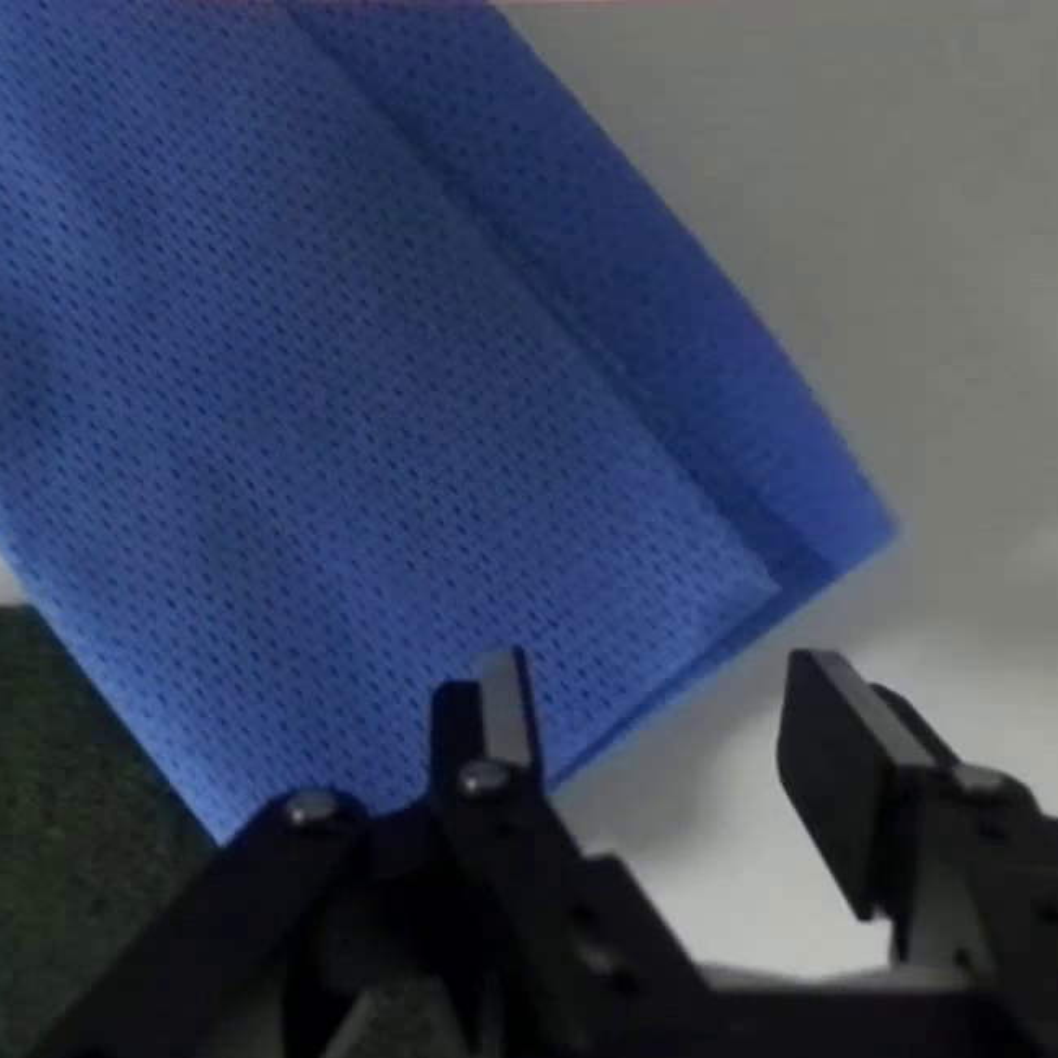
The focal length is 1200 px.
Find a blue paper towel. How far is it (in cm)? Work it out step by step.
Location: (359, 409)
Edges: (15, 565), (601, 134)
Size in the image = √((601 - 15)² + (565 - 134)²) = 727 px
True size ≈ 13.9 cm
Depth = focal length × true size / size in the image = 1200 × 13.9 / 727 = 22.9 cm
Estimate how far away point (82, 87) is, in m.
0.23
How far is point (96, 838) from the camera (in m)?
0.24
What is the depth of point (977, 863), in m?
0.11
